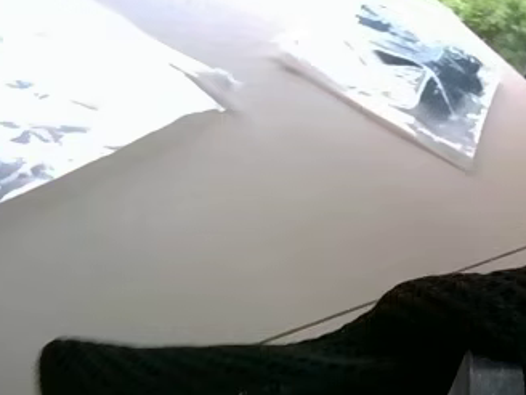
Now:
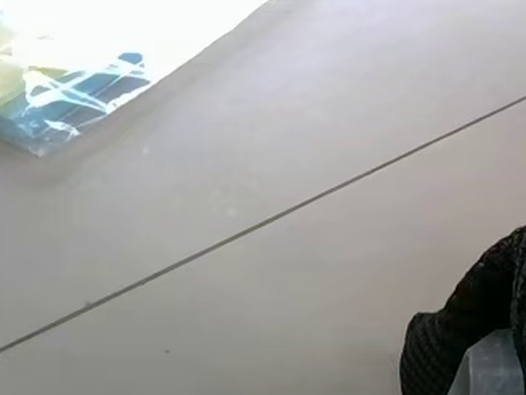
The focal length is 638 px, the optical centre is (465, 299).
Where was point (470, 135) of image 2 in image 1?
hidden
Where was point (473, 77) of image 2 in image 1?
[350, 261]
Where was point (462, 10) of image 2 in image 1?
[350, 183]
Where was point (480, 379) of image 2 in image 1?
on the gripper
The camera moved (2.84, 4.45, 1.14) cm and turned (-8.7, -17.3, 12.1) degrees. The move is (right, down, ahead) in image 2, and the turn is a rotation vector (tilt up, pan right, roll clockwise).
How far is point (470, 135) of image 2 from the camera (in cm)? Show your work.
In image 1: hidden, so can't triangulate
Depth ~ 28.7 cm
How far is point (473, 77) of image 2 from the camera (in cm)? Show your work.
In image 1: (350, 261)
Lens distortion: small
With the camera's turn undone = (350, 261) rotated by (8.7, 17.3, -12.1) degrees = (527, 168)
Parallax in y = 168 - 77 = 91 px
Pixels from centre = 168 - 299 = -131 px
Depth = (focal length * move down - pixels from centre * move ahead) / parallax = (638 * 4.45 - (-131) * 1.14) / 91 = (2839.1 - (-149.34)) / 91 = 2988.44 / 91 = 32.8 cm
